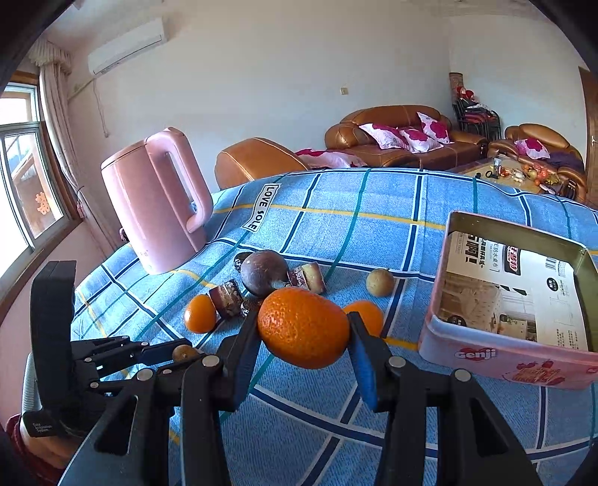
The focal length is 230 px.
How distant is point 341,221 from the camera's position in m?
0.295

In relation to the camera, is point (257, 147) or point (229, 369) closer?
point (229, 369)

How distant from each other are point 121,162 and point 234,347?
328 mm

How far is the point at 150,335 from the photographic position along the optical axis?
0.703 ft

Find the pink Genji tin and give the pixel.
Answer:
(505,359)

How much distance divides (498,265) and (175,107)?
7.873 feet

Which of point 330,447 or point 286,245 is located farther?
point 286,245

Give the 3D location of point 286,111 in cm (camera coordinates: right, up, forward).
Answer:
(-15.8, 149.9, 201.1)

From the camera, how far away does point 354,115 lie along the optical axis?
7.092 feet

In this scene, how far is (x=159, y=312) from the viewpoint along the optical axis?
0.238 metres

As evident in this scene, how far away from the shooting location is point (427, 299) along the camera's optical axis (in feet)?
0.609

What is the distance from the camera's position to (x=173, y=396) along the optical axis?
60 millimetres

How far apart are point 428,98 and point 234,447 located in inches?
159.06

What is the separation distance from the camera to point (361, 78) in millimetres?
2083

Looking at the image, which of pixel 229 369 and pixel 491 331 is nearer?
pixel 229 369

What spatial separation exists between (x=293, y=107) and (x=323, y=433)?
2536 millimetres

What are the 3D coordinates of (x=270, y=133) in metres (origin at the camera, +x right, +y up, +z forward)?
(-0.318, 1.254, 2.066)

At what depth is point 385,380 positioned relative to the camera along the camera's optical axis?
0.067 metres
